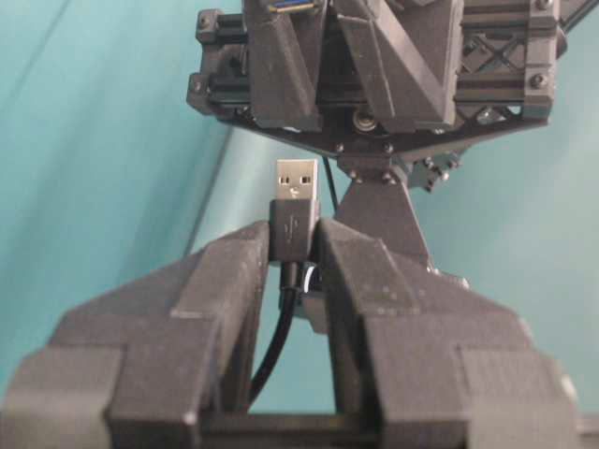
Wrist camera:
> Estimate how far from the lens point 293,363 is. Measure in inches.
approx. 27.3 inches
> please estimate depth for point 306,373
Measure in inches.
approx. 27.2 inches
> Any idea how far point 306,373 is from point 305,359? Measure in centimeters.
approx. 1.6 centimeters
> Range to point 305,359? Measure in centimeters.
approx. 69.4 centimeters
